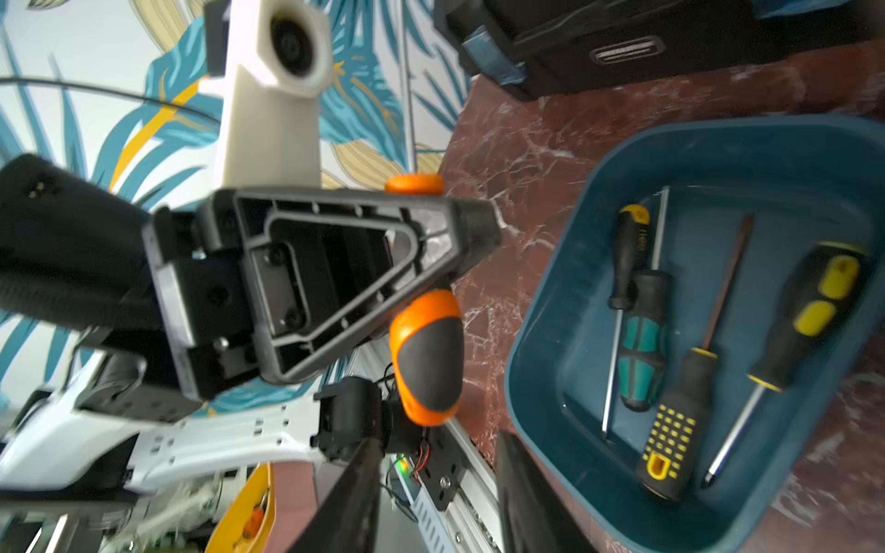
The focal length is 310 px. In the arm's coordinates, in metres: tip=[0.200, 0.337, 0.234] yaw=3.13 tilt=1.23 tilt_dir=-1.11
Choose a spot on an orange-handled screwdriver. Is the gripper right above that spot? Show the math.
Orange-handled screwdriver: at (427, 364)
Where the gripper would land: (679, 462)
Offset right in the image ≈ 0.007 m (measured parallel to the ground, though from here the point appears left of the landing spot)
Offset up in the image ≈ 0.021 m
Image right, in the arm's axes = (cos(yaw), sin(yaw)) = (cos(3.13), sin(3.13)) = (-1.000, 0.012)
Image up, in the arm's axes = (-sin(yaw), cos(yaw)) = (-0.012, -1.000)
Move = offset right × image right + offset up × image up = 0.007 × (-1.000, 0.012) + 0.021 × (-0.012, -1.000) = (-0.007, -0.021) m
Target = tip + move = (0.200, 0.337) + (-0.007, -0.021) = (0.193, 0.316) m
Length of the move = √((-0.007)² + (-0.021)²) = 0.022 m
Lined up (within 0.02 m)? 0.022 ≥ 0.02, so no
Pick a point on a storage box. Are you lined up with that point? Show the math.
Storage box: at (535, 310)
Where the gripper would land: (679, 462)
Offset right in the image ≈ -0.061 m
Offset up in the image ≈ 0.107 m
Image right, in the arm's axes = (cos(yaw), sin(yaw)) = (cos(3.13), sin(3.13)) = (-1.000, 0.012)
Image up, in the arm's axes = (-sin(yaw), cos(yaw)) = (-0.012, -1.000)
Move = offset right × image right + offset up × image up = -0.061 × (-1.000, 0.012) + 0.107 × (-0.012, -1.000) = (0.060, -0.108) m
Target = tip + move = (0.200, 0.337) + (0.060, -0.108) = (0.260, 0.229) m
Length of the move = √(0.060² + (-0.108)²) = 0.124 m
Lined up (within 0.02 m)? 0.124 ≥ 0.02, so no
